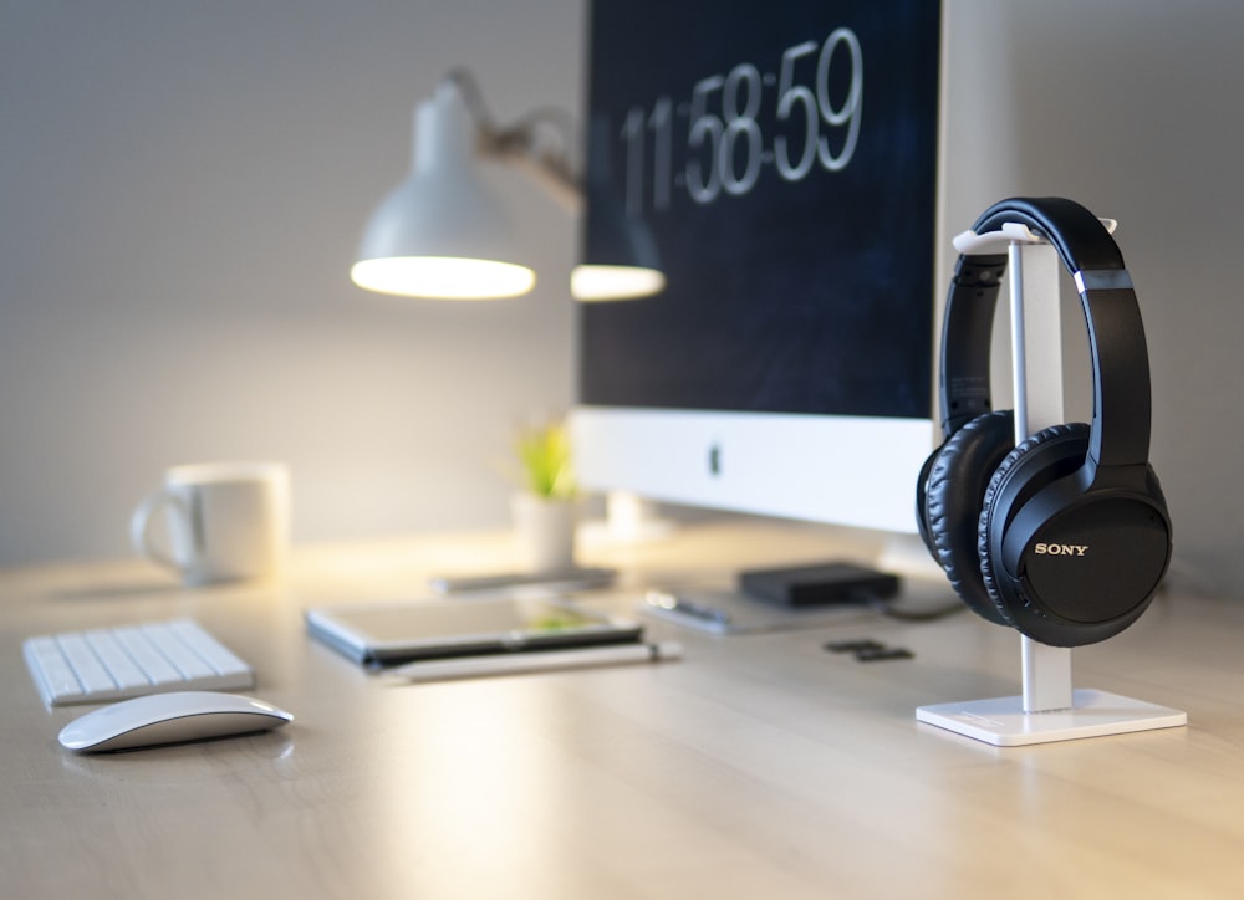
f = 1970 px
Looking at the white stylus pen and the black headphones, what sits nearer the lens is the black headphones.
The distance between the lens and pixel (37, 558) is 1589 mm.
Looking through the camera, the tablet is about 1150 mm away.
